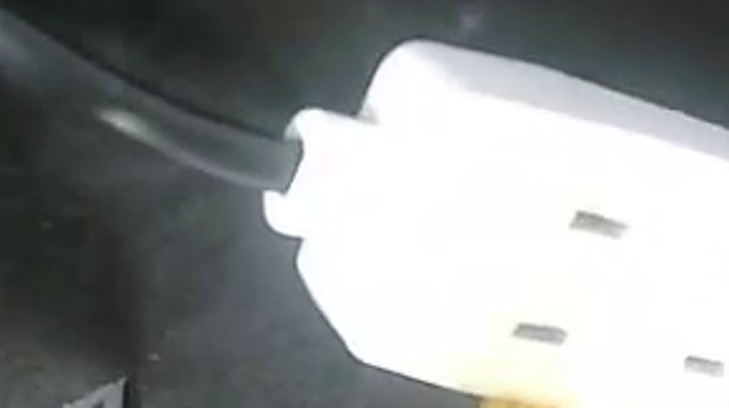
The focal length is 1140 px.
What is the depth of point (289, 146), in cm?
11.2
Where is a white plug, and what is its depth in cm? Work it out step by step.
Pixel: (519, 231)
Opposite edges: (495, 396), (600, 88)
Size in pixels = √((600 - 495)² + (396 - 88)²) = 325 px
Real size ≈ 3.3 cm
Distance = focal length × real size / size in pixels = 1140 × 3.3 / 325 = 11.6 cm
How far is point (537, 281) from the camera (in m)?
0.11
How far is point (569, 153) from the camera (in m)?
0.11
